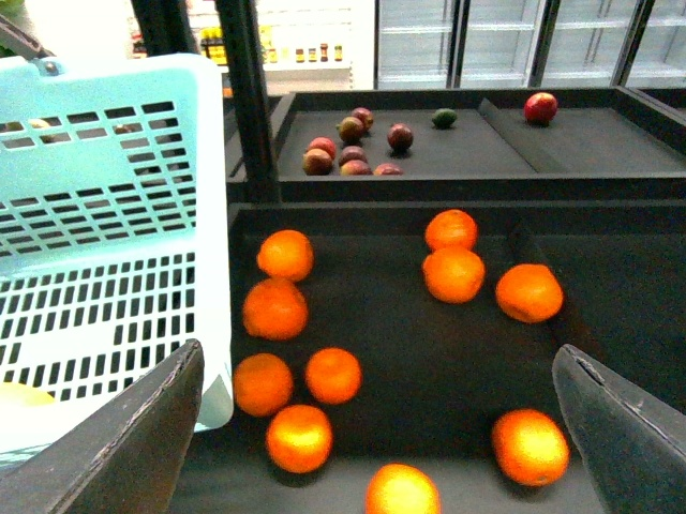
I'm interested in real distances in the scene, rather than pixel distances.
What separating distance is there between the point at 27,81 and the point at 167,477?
370 mm

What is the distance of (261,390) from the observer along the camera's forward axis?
494mm

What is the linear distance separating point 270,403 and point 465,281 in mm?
348

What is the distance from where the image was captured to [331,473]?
477 mm

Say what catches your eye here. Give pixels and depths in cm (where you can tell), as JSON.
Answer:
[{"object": "green fruit", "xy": [442, 119]}, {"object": "basket wall", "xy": [108, 237], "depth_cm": 46.3}]

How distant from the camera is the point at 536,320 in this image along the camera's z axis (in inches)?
25.09

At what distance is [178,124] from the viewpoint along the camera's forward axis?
380 mm

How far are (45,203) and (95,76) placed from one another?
0.505ft

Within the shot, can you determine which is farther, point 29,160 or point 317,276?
point 317,276

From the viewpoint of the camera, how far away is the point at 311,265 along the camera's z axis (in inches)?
25.23

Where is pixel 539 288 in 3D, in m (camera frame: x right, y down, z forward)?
(0.287, 0.039, 0.623)

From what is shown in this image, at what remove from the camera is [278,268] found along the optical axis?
1.739ft

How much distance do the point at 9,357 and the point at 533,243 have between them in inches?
29.56

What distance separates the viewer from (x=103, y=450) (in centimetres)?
6.6

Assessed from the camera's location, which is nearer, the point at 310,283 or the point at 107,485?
the point at 107,485

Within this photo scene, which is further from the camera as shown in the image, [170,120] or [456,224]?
[456,224]

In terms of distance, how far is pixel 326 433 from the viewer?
0.475 metres

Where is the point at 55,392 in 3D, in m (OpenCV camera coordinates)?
(-0.259, 0.117, 0.380)
